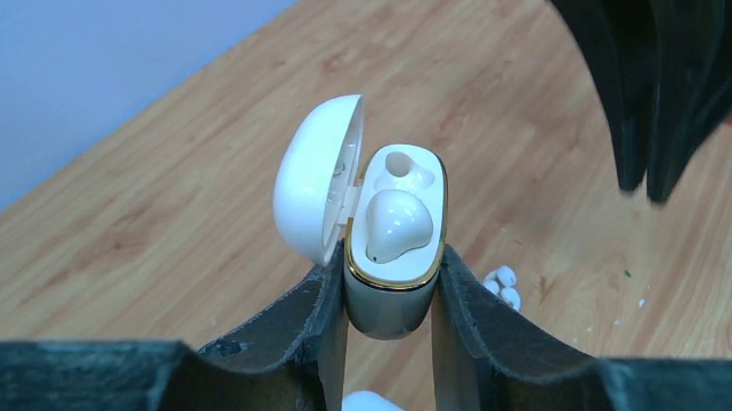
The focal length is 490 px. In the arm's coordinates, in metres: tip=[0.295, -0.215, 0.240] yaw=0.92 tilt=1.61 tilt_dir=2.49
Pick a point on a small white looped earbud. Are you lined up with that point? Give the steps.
Small white looped earbud: at (397, 213)
Going straight down, the gripper lands at: (393, 252)
Gap right in the picture: about 0.007 m
Gap up in the picture: about -0.017 m (measured parallel to the ground, though from here the point appears above the landing spot)
Picture right, in the arm's axes = (cos(yaw), sin(yaw)) = (cos(0.92), sin(0.92)) = (0.606, 0.796)
Picture up, in the arm's axes = (-sin(yaw), cos(yaw)) = (-0.796, 0.606)
Move = gap right * picture right + gap up * picture up = 0.007 * (0.606, 0.796) + (-0.017) * (-0.796, 0.606) = (0.018, -0.005) m
New position = tip + move = (0.295, -0.215) + (0.018, -0.005) = (0.313, -0.220) m
Length of the move = sqrt(0.018^2 + (-0.005)^2) = 0.019 m
Lined up (within 0.02 m)? 0.019 < 0.02, so yes
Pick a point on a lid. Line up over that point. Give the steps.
Lid: at (319, 162)
Going straight down, the gripper lands at: (393, 252)
Gap right in the picture: about -0.008 m
Gap up in the picture: about -0.011 m (measured parallel to the ground, though from here the point appears above the landing spot)
Picture right, in the arm's axes = (cos(yaw), sin(yaw)) = (cos(0.92), sin(0.92)) = (0.606, 0.796)
Picture up, in the arm's axes = (-sin(yaw), cos(yaw)) = (-0.796, 0.606)
Move = gap right * picture right + gap up * picture up = -0.008 * (0.606, 0.796) + (-0.011) * (-0.796, 0.606) = (0.004, -0.013) m
New position = tip + move = (0.295, -0.215) + (0.004, -0.013) = (0.299, -0.228) m
Length of the move = sqrt(0.004^2 + (-0.013)^2) = 0.014 m
Lined up already (within 0.02 m)? 0.014 < 0.02, so yes
